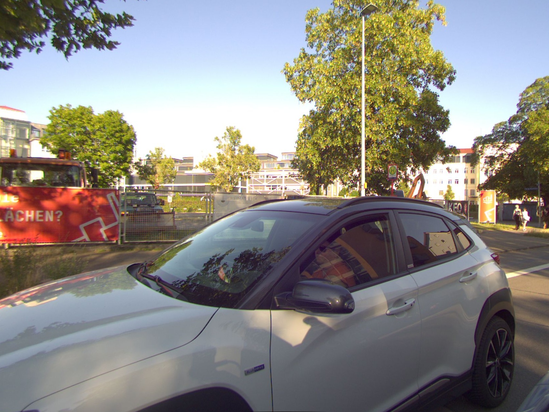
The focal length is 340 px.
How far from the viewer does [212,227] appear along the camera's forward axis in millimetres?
2619

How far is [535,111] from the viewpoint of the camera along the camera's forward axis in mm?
20539

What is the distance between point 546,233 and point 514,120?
2470 cm

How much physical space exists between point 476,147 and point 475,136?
1328mm

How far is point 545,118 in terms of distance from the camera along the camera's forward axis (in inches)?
811

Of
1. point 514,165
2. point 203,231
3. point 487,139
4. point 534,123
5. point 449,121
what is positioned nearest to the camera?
point 203,231

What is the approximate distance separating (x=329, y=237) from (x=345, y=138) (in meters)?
13.0

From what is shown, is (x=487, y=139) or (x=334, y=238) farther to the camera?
(x=487, y=139)

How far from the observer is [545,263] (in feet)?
30.9

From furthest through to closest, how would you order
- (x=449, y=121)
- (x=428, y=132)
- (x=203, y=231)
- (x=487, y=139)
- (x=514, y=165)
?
(x=487, y=139) > (x=514, y=165) > (x=428, y=132) > (x=449, y=121) > (x=203, y=231)

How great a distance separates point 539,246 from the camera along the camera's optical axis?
548 inches

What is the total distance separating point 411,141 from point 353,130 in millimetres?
3241

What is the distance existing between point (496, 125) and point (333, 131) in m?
30.0

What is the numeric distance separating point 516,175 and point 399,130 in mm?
33014

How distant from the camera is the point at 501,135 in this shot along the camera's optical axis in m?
37.9

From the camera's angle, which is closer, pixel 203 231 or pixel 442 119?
pixel 203 231

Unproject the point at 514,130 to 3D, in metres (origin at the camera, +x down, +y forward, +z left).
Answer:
(-7.80, 35.72, -25.82)

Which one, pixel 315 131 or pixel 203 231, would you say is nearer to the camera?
pixel 203 231

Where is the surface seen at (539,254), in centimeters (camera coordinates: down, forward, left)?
(158, 1123, -895)

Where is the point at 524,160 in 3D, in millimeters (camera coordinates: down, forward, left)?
(-5577, 41950, -31523)

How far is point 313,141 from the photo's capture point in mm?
16910

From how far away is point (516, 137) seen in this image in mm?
35337

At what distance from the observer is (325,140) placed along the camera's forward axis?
51.6 ft
